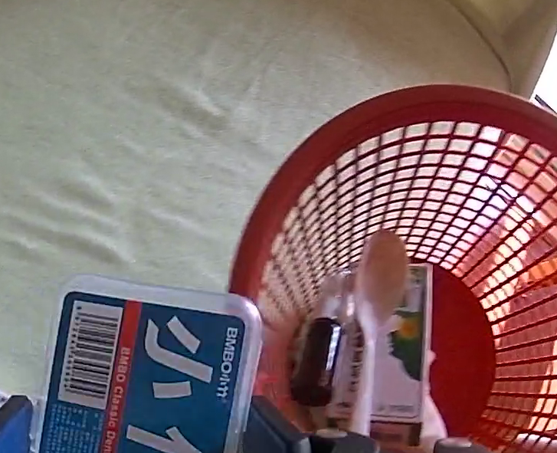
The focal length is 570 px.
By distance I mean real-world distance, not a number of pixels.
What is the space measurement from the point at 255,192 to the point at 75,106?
0.146 m

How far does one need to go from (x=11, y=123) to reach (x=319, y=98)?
0.248 metres

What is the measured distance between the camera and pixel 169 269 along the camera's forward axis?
37.0 centimetres

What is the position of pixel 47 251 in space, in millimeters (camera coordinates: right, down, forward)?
(-146, 15, 343)

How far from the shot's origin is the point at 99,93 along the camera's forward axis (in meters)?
0.402

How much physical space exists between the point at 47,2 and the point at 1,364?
0.295 m

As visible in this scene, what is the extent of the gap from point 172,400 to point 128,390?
11 millimetres

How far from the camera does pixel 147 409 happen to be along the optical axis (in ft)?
0.405

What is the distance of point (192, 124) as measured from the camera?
0.420 m

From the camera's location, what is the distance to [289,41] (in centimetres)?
49.1

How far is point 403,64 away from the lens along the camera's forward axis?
53.7 cm

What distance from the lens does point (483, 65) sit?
60.5cm

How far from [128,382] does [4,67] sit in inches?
13.62

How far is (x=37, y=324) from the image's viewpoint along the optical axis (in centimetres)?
32.3

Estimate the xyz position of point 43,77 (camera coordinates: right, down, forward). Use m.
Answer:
(-0.170, -0.115, 0.391)

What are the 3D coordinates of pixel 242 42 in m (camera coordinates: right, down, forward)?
(-0.026, -0.157, 0.471)

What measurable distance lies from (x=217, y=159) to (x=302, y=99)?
100 millimetres

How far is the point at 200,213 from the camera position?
39.4 cm
